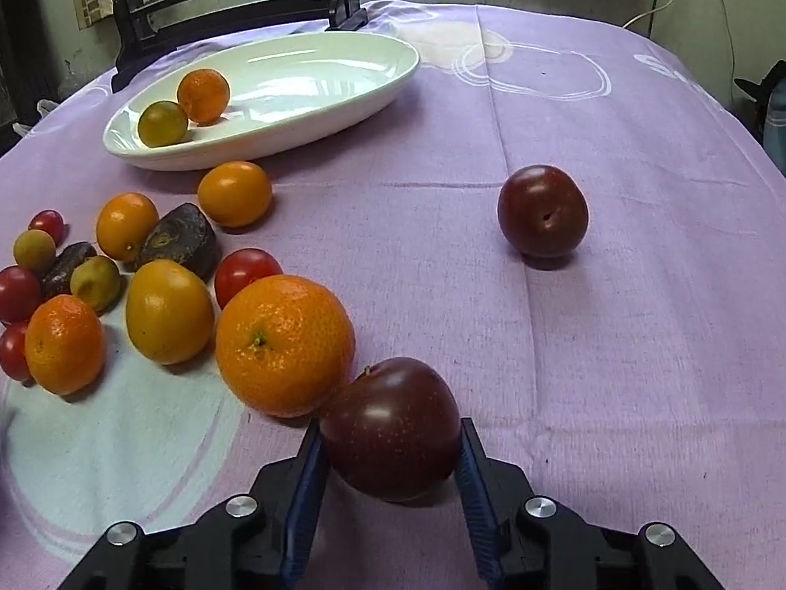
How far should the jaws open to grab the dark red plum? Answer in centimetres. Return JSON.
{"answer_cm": 3.7}

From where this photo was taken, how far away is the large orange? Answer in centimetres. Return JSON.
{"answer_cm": 11.3}

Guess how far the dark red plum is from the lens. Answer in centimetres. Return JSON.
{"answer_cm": 9.7}

